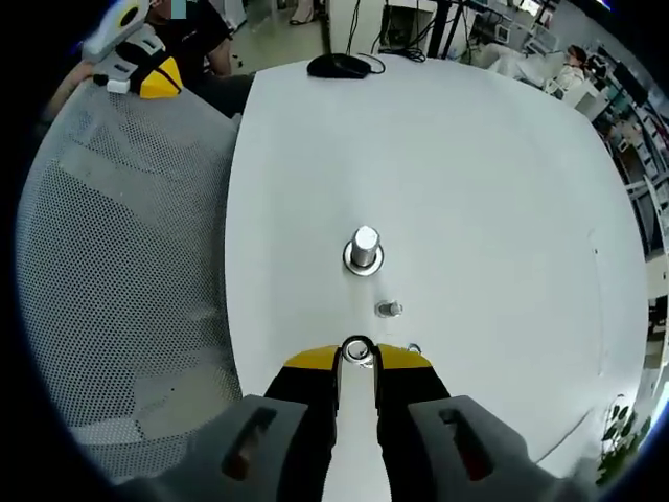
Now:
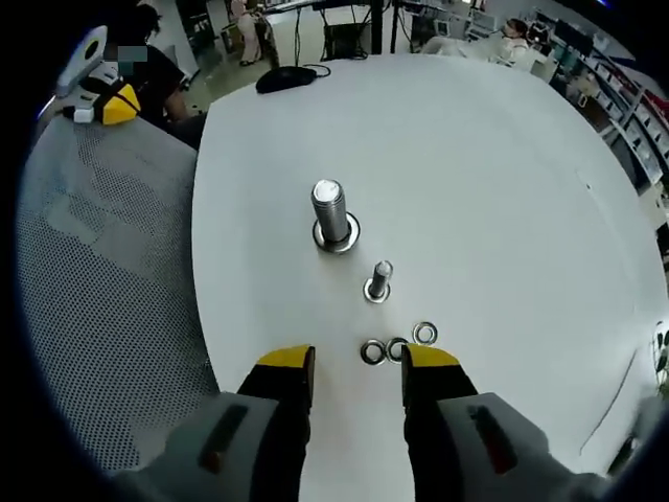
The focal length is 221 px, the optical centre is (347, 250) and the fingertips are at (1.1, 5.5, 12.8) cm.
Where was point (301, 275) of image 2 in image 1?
[324, 285]
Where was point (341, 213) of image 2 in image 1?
[372, 252]
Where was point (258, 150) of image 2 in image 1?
[301, 145]
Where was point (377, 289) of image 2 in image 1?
[387, 314]
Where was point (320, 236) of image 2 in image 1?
[348, 257]
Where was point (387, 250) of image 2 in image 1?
[401, 274]
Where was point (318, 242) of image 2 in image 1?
[345, 261]
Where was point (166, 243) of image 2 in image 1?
[198, 211]
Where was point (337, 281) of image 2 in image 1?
[353, 297]
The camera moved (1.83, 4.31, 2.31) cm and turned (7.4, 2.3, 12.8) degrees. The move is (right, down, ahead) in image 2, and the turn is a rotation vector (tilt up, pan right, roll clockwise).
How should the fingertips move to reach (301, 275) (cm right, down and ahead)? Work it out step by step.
Match in image 1: (324, 285)
Lens distortion: small
With the camera's turn undone = (324, 285) rotated by (-7.4, -2.3, -12.8) degrees = (326, 320)
Disparity in y = 320 − 275 = 45 px
Pixels from centre = 320 − 250 = 70 px
Depth = (focal length × move down − pixels from centre × move ahead) ÷ disparity = (221 × 4.31 − 70 × 2.31) ÷ 45 = (952.51 − 161.7) ÷ 45 = 790.81 ÷ 45 = 17.6 cm
Right of the camera = (x − centre x) × depth ÷ focal length = (301 − 347) × 17.6 ÷ 221 = -3.7 cm
Down from the camera = (y − centre y) × depth ÷ focal length = (275 − 250) × 17.6 ÷ 221 = 2.0 cm
From the fingertips = (right, down, depth) − fingertips = (-3.7, 2.0, 17.6) − (1.1, 5.5, 12.8) = (-4.8, -3.5, 4.8) cm
Between the fingers? no
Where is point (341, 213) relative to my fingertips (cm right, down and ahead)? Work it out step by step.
Match in image 1: (372, 252)
Lens distortion: small
With the camera's turn undone = (372, 252) rotated by (-7.4, -2.3, -12.8) degrees = (366, 276)
Disparity in y = 276 − 213 = 63 px
Pixels from centre = 276 − 250 = 26 px
Depth = (focal length × move down − pixels from centre × move ahead) ÷ disparity = (221 × 4.31 − 26 × 2.31) ÷ 63 = (952.51 − 60.06) ÷ 63 = 892.45 ÷ 63 = 14.2 cm
Right of the camera = (x − centre x) × depth ÷ focal length = (341 − 347) × 14.2 ÷ 221 = -0.4 cm
Down from the camera = (y − centre y) × depth ÷ focal length = (213 − 250) × 14.2 ÷ 221 = -2.4 cm
From the fingertips = (right, down, depth) − fingertips = (-0.4, -2.4, 14.2) − (1.1, 5.5, 12.8) = (-1.5, -7.9, 1.4) cm
Between the fingers? no
